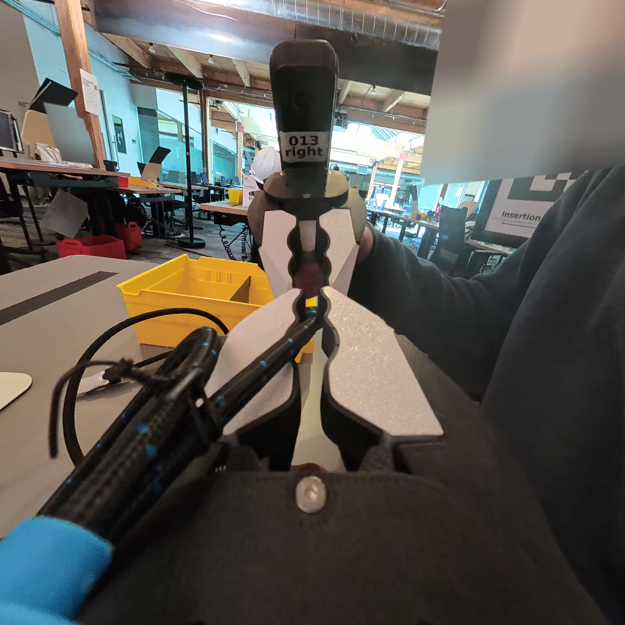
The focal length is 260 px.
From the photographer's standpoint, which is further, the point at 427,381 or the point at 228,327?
the point at 228,327

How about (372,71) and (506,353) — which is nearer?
(506,353)

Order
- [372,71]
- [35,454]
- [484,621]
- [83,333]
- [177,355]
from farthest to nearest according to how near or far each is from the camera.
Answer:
[372,71] → [83,333] → [35,454] → [177,355] → [484,621]

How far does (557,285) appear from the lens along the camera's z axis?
0.791 feet

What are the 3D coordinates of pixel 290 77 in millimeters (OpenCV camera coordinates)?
(-14, -151, 169)

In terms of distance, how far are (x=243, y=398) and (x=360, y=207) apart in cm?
18.2

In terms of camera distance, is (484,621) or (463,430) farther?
(463,430)

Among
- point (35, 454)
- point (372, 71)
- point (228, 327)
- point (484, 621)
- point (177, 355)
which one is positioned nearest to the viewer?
point (484, 621)

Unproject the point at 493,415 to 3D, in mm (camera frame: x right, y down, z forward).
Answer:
(174, 99, 252)

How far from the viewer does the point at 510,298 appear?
329 mm

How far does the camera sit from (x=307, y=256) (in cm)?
23.3

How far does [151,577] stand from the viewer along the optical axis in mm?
40

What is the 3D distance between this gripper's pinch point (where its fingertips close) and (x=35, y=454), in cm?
32.1

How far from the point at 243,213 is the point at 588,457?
6.032ft

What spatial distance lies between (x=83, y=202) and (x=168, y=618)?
3.976m

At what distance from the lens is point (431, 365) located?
0.269 ft

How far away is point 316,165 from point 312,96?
0.189 feet

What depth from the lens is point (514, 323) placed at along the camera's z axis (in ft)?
0.904

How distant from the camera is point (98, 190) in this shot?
2663 millimetres

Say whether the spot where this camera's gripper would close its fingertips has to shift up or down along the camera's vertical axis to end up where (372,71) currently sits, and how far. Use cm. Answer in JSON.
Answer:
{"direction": "up", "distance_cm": 321.4}

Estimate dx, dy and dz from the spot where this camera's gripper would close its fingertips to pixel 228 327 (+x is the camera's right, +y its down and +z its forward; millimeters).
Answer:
(-129, 34, 262)

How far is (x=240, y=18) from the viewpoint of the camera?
3.218 meters

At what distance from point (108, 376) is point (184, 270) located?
0.294 m

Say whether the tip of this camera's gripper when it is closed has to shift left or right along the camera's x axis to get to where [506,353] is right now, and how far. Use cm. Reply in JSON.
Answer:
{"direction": "right", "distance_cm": 19.9}

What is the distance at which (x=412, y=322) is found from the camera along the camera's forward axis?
33.1 cm

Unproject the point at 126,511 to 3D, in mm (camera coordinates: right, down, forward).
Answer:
(-31, 33, 44)

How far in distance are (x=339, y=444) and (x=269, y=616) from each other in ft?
0.129
